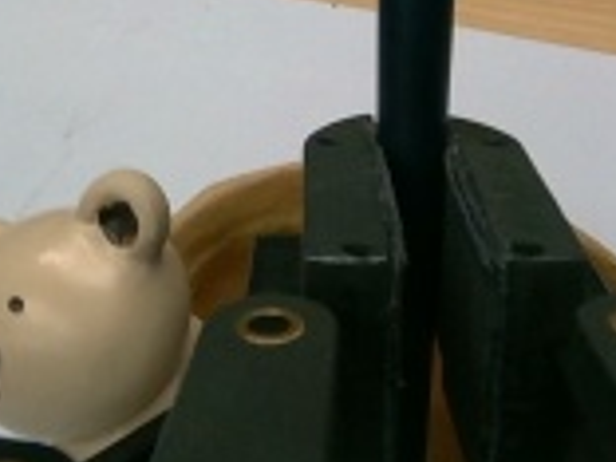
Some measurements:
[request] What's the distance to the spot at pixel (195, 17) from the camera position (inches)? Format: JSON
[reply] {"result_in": 12.5}
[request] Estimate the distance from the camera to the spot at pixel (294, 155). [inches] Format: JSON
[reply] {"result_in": 10.1}
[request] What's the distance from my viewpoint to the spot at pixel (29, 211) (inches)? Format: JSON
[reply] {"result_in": 9.9}
